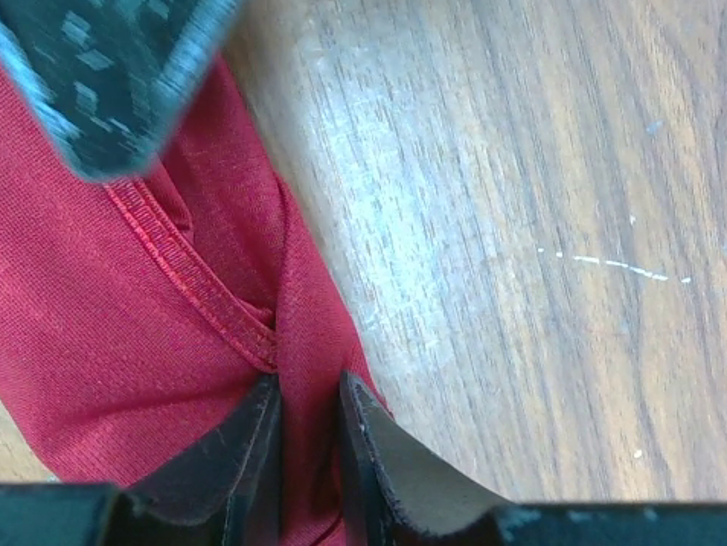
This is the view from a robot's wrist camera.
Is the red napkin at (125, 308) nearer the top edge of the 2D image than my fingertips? yes
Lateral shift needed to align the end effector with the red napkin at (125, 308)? left 0.04 m
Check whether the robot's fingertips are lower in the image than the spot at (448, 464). no
